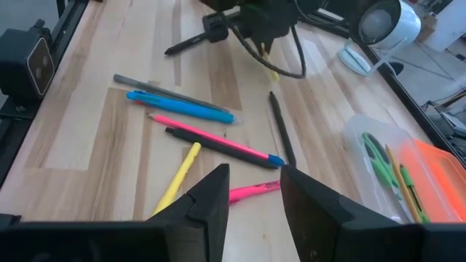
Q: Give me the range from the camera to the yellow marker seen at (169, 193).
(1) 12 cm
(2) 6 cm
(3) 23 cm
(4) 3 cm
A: (3)
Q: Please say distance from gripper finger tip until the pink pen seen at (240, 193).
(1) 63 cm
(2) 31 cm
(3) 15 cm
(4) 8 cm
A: (3)
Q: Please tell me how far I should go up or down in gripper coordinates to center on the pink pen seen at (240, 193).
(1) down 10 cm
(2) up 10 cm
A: (1)
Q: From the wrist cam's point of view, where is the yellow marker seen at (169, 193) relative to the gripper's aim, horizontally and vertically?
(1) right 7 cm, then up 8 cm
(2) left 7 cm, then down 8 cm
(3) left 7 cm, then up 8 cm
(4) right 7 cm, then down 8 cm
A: (2)
